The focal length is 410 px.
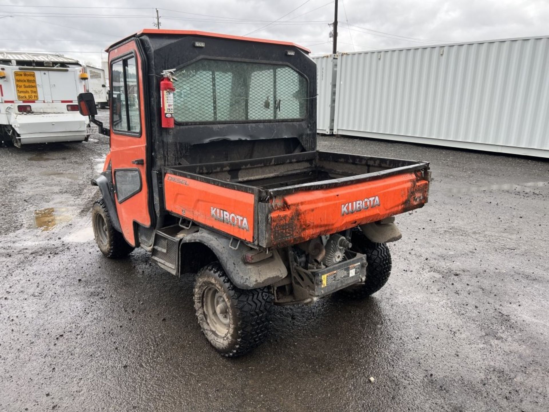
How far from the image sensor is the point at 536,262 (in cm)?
480

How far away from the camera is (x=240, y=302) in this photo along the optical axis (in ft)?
9.55

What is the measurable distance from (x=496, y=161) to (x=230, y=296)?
32.6ft

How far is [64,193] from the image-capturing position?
8320 millimetres

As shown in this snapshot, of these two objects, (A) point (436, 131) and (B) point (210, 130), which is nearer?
(B) point (210, 130)

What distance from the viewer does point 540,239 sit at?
5492 millimetres

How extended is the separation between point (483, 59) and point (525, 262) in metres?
8.00

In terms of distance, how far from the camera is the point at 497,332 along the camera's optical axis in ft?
11.4

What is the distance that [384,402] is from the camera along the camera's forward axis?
2.71 metres

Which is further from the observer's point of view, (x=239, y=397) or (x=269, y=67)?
(x=269, y=67)

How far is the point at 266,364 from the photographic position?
3102mm

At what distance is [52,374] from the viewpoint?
9.79 ft

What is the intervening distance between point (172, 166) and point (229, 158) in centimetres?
66

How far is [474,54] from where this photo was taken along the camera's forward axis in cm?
1104

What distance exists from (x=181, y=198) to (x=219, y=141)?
82 centimetres

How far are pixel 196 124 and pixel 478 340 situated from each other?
2948mm

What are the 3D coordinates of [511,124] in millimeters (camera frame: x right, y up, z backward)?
(6120, 2119, -10703)

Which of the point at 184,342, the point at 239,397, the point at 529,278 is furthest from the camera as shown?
the point at 529,278

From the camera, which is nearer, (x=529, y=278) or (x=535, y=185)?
(x=529, y=278)

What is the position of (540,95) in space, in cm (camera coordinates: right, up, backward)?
(652, 272, -1015)

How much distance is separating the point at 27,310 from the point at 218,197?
7.96 feet

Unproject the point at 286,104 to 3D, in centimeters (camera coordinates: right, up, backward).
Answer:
(12, 102, -415)

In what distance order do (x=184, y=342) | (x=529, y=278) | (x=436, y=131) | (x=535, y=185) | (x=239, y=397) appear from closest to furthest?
(x=239, y=397), (x=184, y=342), (x=529, y=278), (x=535, y=185), (x=436, y=131)
